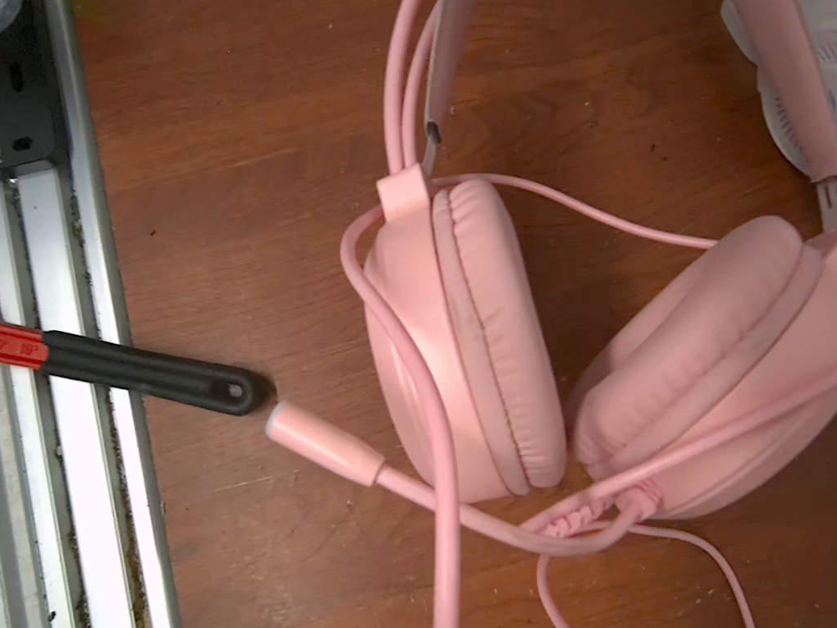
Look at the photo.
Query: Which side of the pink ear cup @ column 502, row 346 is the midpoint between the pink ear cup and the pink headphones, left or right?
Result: Right.
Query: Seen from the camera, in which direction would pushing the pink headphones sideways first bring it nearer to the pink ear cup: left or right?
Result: Left.
